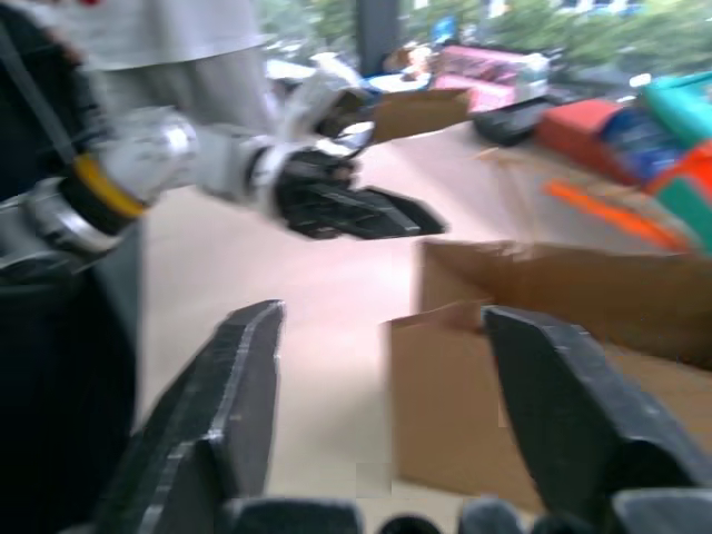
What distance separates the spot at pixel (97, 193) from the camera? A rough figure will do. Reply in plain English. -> The depth of the spot at pixel (97, 193) is 12 in.
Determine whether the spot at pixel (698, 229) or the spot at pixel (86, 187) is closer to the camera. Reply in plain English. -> Of the two, the spot at pixel (698, 229) and the spot at pixel (86, 187), the one nearest the camera is the spot at pixel (86, 187).
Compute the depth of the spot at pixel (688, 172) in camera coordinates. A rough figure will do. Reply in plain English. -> Looking through the camera, the spot at pixel (688, 172) is about 16 in away.
